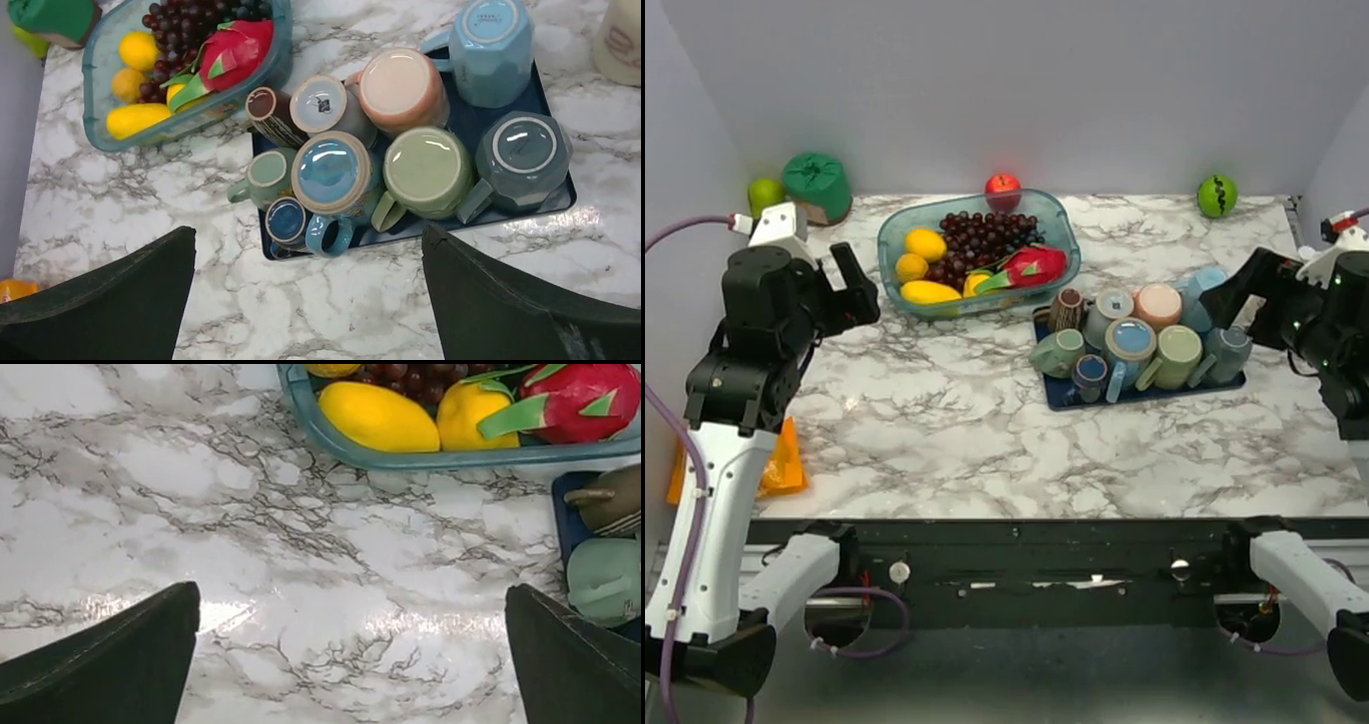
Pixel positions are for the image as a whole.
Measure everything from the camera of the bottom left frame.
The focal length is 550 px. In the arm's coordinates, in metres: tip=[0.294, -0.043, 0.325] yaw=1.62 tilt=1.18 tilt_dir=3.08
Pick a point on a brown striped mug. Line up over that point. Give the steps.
Brown striped mug: pixel (629, 495)
Spot straight below the gripper: (266, 659)
Gap right in the image ≈ 0.303 m
Gap up in the image ≈ 0.138 m
Image right, in the arm's axes = (cos(yaw), sin(yaw)) = (cos(1.62), sin(1.62)) = (-0.049, 0.999)
Image up, in the arm's axes = (-sin(yaw), cos(yaw)) = (-0.999, -0.049)
Move = gap right * image right + gap up * image up = 0.303 * (-0.049, 0.999) + 0.138 * (-0.999, -0.049) = (-0.153, 0.296) m
Goal = tip + move = (0.294, -0.043) + (-0.153, 0.296) = (0.141, 0.253) m
Length of the move = sqrt((-0.153)^2 + 0.296^2) = 0.333 m
Lined up before the move (within 0.02 m)? 0.333 >= 0.02, so no
